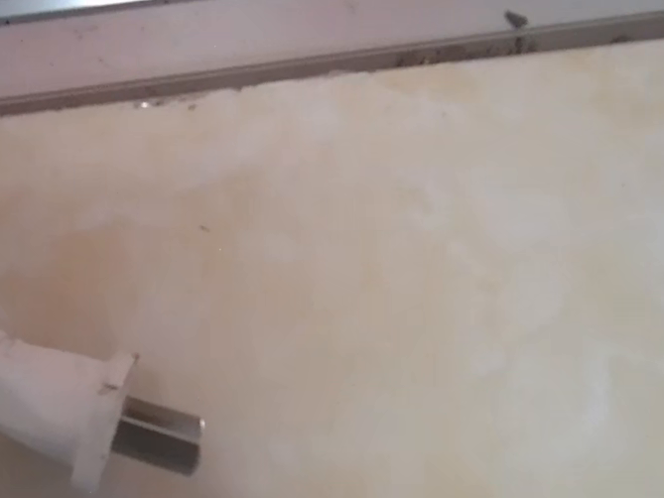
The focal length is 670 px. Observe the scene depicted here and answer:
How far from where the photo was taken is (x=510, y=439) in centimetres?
15.3

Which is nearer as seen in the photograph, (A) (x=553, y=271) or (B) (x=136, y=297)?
(B) (x=136, y=297)

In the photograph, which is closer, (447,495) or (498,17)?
(447,495)

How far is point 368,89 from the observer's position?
17.4cm

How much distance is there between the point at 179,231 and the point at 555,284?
8.3cm

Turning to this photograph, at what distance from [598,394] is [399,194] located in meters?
0.057

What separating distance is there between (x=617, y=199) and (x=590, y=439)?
5.3 cm

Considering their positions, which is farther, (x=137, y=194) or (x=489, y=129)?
(x=489, y=129)

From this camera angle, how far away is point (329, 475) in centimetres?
13.8

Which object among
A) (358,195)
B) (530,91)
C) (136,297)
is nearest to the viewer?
(136,297)

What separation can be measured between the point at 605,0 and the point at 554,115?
39 mm

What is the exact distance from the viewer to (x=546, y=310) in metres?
0.166

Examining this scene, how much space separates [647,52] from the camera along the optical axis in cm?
19.9

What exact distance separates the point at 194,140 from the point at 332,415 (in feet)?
0.213

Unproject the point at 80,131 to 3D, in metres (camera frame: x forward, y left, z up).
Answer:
(0.148, 0.056, 0.026)

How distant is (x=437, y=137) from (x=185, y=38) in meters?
0.064

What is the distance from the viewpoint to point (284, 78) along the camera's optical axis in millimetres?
171

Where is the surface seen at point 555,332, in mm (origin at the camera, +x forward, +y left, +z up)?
(165, -45, -18)

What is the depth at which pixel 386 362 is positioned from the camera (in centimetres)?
15.1

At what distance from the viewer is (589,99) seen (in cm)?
18.9

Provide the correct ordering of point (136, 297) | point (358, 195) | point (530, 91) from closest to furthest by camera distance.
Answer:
point (136, 297), point (358, 195), point (530, 91)

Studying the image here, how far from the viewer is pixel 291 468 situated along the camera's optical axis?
136 mm

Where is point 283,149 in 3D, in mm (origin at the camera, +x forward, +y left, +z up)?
(162, 12, 21)
